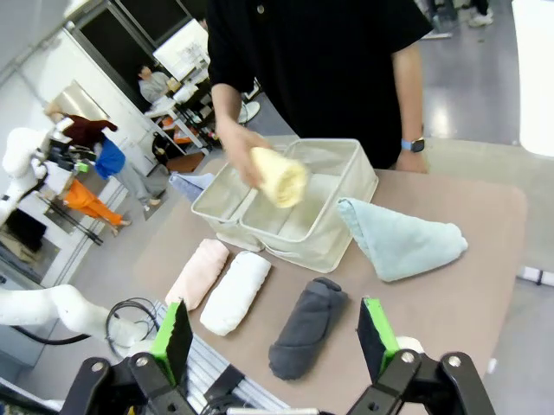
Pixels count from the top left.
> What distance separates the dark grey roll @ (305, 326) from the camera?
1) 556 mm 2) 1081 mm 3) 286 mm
1
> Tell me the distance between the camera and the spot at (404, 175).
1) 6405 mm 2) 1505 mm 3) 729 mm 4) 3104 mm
3
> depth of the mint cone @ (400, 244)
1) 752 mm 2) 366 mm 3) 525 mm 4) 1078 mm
3
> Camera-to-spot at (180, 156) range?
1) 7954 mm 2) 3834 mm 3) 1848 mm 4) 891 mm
2
